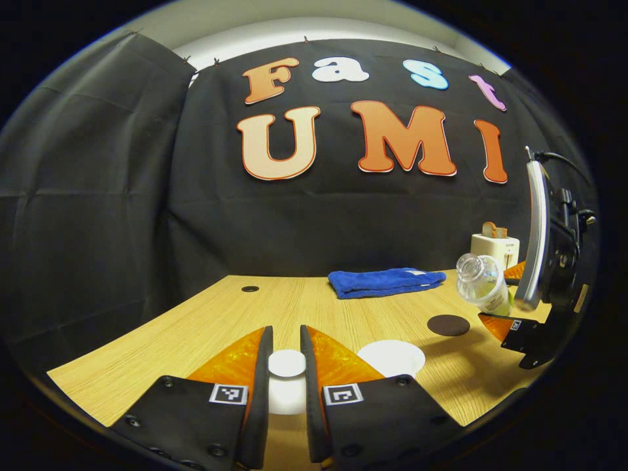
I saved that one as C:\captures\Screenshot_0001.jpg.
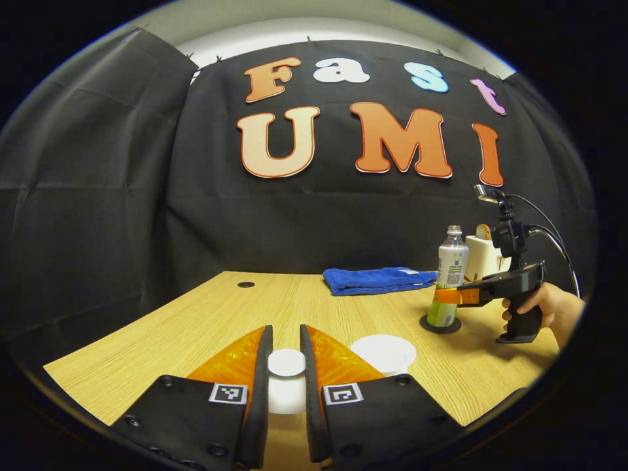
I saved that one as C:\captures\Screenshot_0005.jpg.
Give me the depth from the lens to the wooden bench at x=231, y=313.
0.423 m.
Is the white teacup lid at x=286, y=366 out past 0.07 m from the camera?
Yes.
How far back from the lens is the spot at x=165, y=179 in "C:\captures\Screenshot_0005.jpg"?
0.672 m.
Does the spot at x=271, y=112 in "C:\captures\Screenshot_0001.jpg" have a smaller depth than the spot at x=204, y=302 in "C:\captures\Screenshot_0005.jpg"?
No.
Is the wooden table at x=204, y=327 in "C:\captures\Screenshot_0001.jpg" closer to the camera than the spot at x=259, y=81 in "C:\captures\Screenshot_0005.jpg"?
Yes.
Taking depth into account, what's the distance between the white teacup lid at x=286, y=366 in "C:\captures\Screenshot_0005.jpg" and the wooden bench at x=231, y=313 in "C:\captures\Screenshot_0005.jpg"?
0.392 m.
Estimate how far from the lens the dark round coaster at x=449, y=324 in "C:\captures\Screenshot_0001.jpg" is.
0.342 m.
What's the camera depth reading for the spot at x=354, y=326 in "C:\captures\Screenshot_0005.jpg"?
0.403 m.
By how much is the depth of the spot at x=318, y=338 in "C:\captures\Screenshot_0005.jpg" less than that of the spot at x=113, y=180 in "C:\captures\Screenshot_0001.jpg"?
0.264 m.
